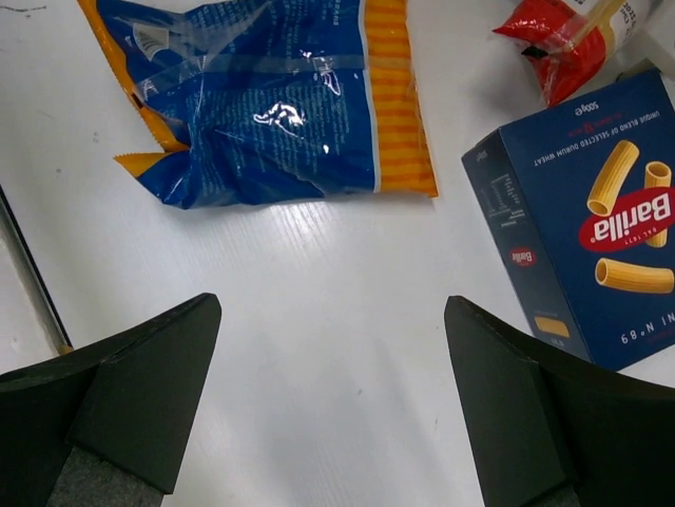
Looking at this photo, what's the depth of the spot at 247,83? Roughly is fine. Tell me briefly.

I'd estimate 0.29 m.

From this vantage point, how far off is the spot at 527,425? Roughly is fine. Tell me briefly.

Roughly 0.08 m from the viewpoint.

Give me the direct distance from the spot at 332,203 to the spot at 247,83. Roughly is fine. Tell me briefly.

My estimate is 0.12 m.

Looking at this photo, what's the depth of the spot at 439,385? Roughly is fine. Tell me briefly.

0.35 m from the camera.

